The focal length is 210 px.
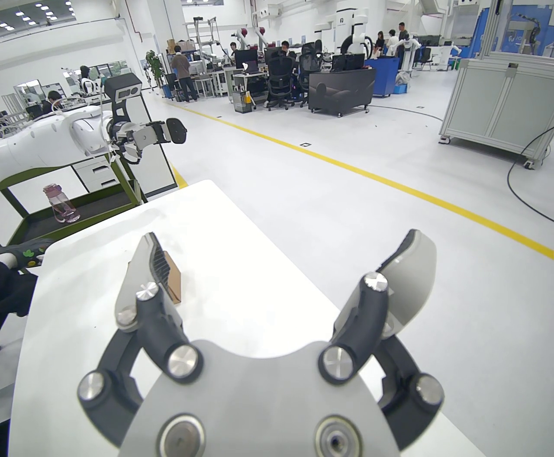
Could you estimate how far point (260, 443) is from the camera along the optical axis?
0.145 ft

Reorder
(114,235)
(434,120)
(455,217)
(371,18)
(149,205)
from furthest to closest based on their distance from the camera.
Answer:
(371,18) > (434,120) > (455,217) > (149,205) > (114,235)

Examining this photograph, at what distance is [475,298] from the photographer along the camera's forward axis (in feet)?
3.089

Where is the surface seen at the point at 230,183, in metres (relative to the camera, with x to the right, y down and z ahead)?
(-0.405, -0.353, 2.044)

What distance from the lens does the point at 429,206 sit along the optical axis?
1.510 m

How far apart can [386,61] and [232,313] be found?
16.558 feet

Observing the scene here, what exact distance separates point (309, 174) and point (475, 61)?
195.5 centimetres

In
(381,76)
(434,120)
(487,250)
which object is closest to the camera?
(487,250)

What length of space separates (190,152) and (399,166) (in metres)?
2.508

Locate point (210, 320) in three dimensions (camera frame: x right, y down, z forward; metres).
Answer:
(-0.116, 0.197, 0.397)

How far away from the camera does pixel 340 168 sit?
6.816 ft

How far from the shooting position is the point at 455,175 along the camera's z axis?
178.7cm

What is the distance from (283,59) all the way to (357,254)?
339.6 centimetres

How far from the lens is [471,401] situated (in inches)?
25.68

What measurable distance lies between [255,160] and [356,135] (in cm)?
144.3

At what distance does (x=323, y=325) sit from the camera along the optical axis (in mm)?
363

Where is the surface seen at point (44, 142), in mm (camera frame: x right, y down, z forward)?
(-513, -174, 432)

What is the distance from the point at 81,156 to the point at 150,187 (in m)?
1.171

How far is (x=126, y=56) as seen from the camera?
4844 millimetres

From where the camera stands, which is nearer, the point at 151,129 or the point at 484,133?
the point at 151,129

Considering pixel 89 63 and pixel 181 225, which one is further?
pixel 89 63

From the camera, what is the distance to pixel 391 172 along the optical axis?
193.7 cm

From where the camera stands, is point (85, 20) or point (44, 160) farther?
point (85, 20)
